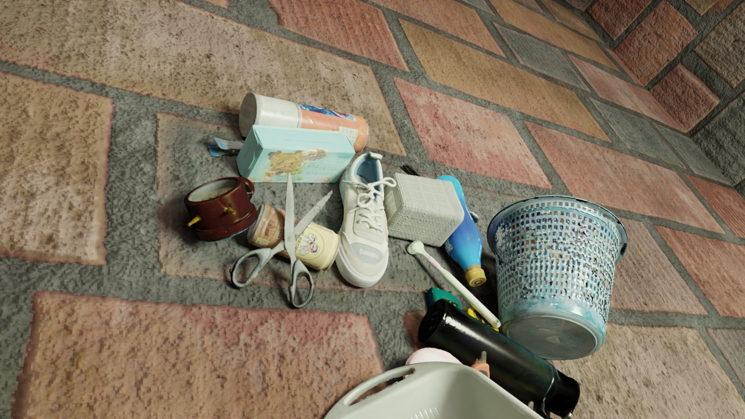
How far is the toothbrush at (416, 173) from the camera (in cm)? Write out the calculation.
Edges: (402, 164), (479, 220)
Actual span across the line of sight ≈ 18.2 cm
Span in the image = √((479 - 402)² + (220 - 164)²) = 95 px
Focal length ≈ 530 px
Distance from the camera = focal length · actual span / span in the image = 530 · 18.2 / 95 = 101.5 cm
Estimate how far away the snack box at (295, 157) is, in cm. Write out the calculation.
Edges: (238, 152), (351, 160)
Actual span across the line of sight ≈ 17.6 cm
Span in the image = √((351 - 238)² + (160 - 152)²) = 113 px
Distance from the camera = focal length · actual span / span in the image = 530 · 17.6 / 113 = 82.5 cm
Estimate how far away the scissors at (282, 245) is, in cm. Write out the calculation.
Edges: (331, 191), (291, 304)
Actual span across the line of sight ≈ 15.4 cm
Span in the image = √((331 - 291)² + (304 - 191)²) = 120 px
Distance from the camera = focal length · actual span / span in the image = 530 · 15.4 / 120 = 68.0 cm
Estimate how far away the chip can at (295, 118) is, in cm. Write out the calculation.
Edges: (239, 114), (368, 130)
Actual span across the line of sight ≈ 22.1 cm
Span in the image = √((368 - 239)² + (130 - 114)²) = 130 px
Distance from the camera = focal length · actual span / span in the image = 530 · 22.1 / 130 = 90.1 cm
